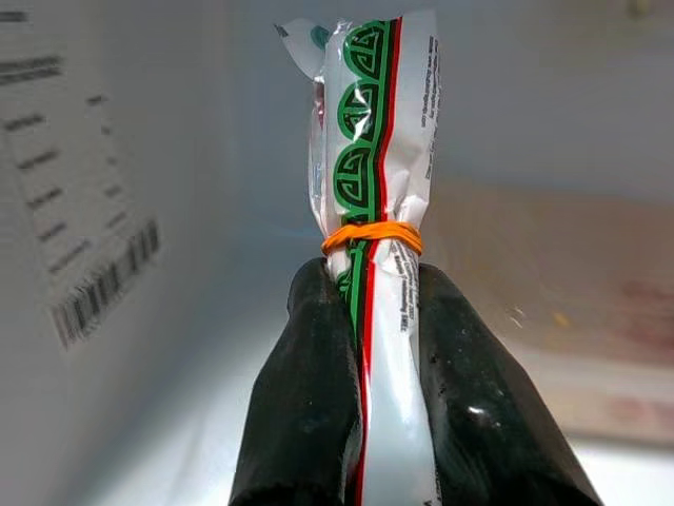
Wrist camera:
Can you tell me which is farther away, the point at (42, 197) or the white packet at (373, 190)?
The point at (42, 197).

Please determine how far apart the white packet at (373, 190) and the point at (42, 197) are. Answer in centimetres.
~9.6 centimetres.

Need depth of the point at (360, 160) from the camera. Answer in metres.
~0.086 metres.

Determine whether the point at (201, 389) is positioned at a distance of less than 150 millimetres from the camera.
Nope.

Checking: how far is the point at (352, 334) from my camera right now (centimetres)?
~7.1 centimetres.

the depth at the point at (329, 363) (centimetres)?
~6.3 centimetres.

